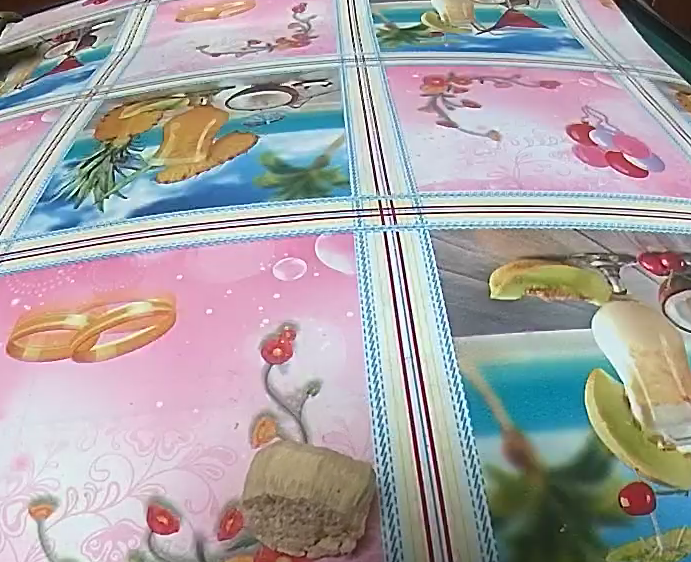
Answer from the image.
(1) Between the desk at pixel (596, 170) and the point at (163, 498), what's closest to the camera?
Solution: The point at (163, 498)
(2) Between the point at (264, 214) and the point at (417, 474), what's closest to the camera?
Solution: The point at (417, 474)
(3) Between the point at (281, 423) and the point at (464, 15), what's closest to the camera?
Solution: The point at (281, 423)
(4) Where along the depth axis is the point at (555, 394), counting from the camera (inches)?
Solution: 5.5 inches
